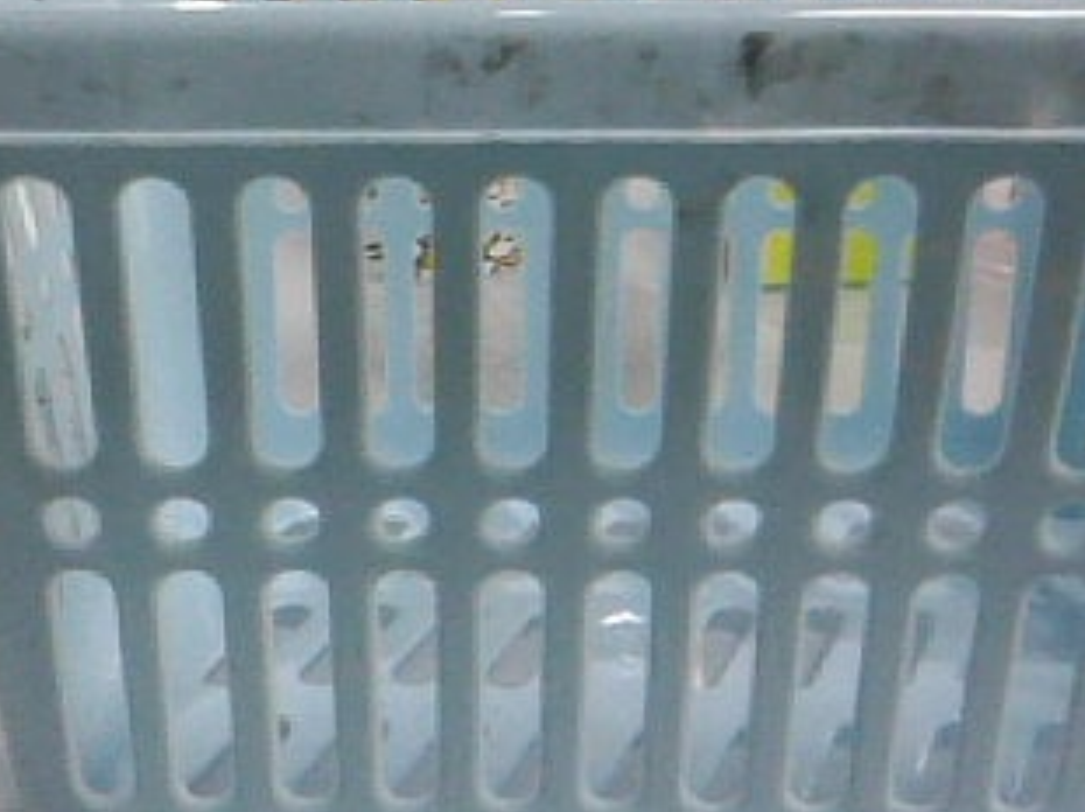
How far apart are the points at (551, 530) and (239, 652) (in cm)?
6.2
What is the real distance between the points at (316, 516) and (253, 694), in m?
0.040
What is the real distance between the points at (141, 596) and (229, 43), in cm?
10.9
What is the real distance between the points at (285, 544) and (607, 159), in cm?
8.9
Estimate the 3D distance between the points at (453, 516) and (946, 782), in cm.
10.9
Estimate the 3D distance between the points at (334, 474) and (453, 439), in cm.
2.1
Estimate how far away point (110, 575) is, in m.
0.302
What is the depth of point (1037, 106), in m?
0.242
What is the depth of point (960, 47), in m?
0.239
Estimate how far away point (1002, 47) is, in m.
0.239
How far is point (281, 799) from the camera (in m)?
0.325
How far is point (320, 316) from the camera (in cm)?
28.0
